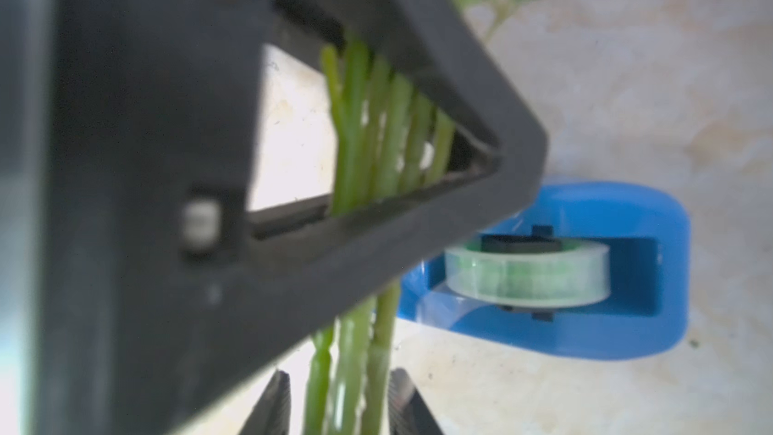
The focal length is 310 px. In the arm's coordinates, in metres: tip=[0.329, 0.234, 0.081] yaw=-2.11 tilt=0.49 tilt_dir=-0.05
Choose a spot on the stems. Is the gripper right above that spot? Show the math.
Stems: pixel (348, 365)
Going straight down, the gripper lands at: (342, 369)
Gap right in the image ~ 0.008 m
Gap up in the image ~ 0.019 m
Image right, in the arm's axes = (cos(yaw), sin(yaw)) = (cos(-2.11), sin(-2.11)) = (-0.513, -0.858)
Image up, in the arm's axes = (-sin(yaw), cos(yaw)) = (0.858, -0.513)
Move = gap right * image right + gap up * image up = 0.008 * (-0.513, -0.858) + 0.019 * (0.858, -0.513) = (0.012, -0.017) m
Target = tip + move = (0.329, 0.234) + (0.012, -0.017) = (0.341, 0.217) m
Length of the move = sqrt(0.012**2 + (-0.017)**2) = 0.021 m
Lined up (within 0.02 m)? 0.021 >= 0.02, so no
